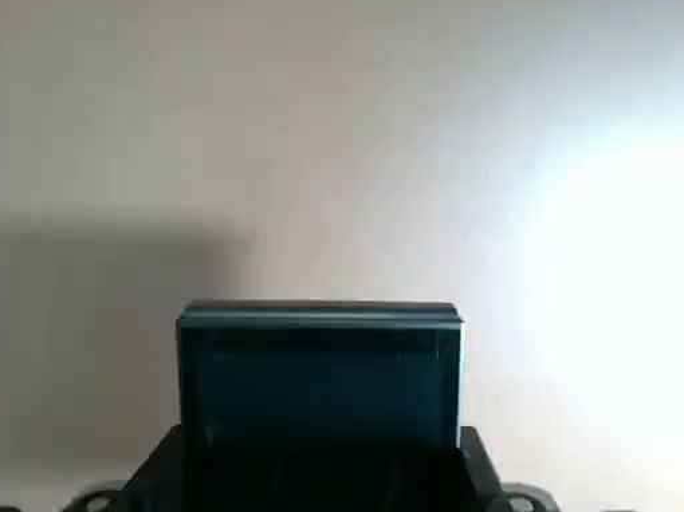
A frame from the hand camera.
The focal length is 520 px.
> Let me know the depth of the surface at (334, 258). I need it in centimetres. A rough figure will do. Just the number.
21
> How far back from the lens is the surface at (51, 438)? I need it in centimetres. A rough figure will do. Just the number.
23
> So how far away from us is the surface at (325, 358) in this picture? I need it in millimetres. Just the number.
135
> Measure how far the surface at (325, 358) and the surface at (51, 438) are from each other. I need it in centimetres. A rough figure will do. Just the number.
17
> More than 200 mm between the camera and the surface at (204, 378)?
No
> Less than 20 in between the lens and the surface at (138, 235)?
Yes
